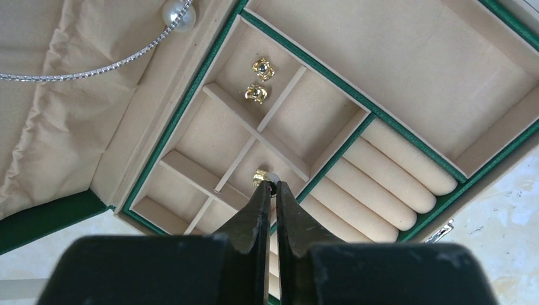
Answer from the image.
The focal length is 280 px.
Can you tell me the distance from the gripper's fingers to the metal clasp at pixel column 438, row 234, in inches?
4.1 inches
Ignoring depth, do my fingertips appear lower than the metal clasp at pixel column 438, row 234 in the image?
no
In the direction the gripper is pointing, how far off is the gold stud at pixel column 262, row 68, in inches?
2.2 inches
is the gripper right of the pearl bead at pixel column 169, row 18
yes
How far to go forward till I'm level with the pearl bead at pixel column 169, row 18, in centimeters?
4.6 centimeters
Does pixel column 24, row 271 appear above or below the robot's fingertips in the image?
below
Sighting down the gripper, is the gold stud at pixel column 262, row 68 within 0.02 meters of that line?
no
